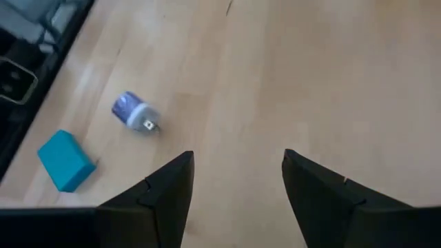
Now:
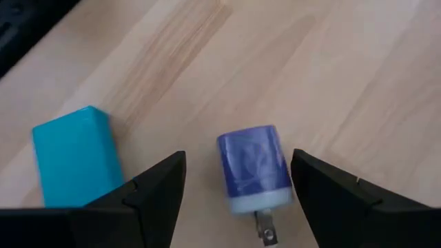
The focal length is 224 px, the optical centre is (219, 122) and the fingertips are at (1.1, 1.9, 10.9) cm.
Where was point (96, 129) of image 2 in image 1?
[67, 141]
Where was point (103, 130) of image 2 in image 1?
[71, 141]
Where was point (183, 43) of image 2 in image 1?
[94, 93]
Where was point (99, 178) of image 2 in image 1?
[77, 164]
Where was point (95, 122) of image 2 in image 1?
[66, 138]
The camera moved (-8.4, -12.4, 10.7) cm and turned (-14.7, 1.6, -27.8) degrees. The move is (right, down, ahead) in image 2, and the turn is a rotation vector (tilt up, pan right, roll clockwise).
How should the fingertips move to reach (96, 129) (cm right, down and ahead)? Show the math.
Match in image 1: (67, 141)
Lens distortion: small
Without the rotation = (67, 141) rotated by (14.7, -1.6, 27.8) degrees = (73, 4)
Parallax in y = 4 − 129 = -125 px
Pixels from centre = 4 − 122 = -118 px
Depth = (focal length × move down − pixels from centre × move ahead) / parallax = (224 × (-12.4) − (-118) × 10.7) / (-125) = (-2777.6 − (-1262.6)) / (-125) = -1515 / (-125) = 12.1 cm
Right of the camera = (x − centre x) × depth / focal length = (96 − 219) × 12.1 / 224 = -6.6 cm
Down from the camera = (y − centre y) × depth / focal length = (129 − 122) × 12.1 / 224 = 0.4 cm
From the fingertips = (right, down, depth) − fingertips = (-6.6, 0.4, 12.1) − (1.1, 1.9, 10.9) = (-7.7, -1.5, 1.2) cm
Between the fingers? no
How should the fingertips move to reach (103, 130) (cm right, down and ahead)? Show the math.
Match in image 1: (71, 141)
Lens distortion: small
Without the rotation = (71, 141) rotated by (14.7, -1.6, 27.8) degrees = (77, 6)
Parallax in y = 6 − 130 = -124 px
Pixels from centre = 6 − 122 = -116 px
Depth = (focal length × move down − pixels from centre × move ahead) / parallax = (224 × (-12.4) − (-116) × 10.7) / (-124) = (-2777.6 − (-1241.2)) / (-124) = -1536.4 / (-124) = 12.4 cm
Right of the camera = (x − centre x) × depth / focal length = (103 − 219) × 12.4 / 224 = -6.4 cm
Down from the camera = (y − centre y) × depth / focal length = (130 − 122) × 12.4 / 224 = 0.4 cm
From the fingertips = (right, down, depth) − fingertips = (-6.4, 0.4, 12.4) − (1.1, 1.9, 10.9) = (-7.5, -1.5, 1.5) cm
Between the fingers? no
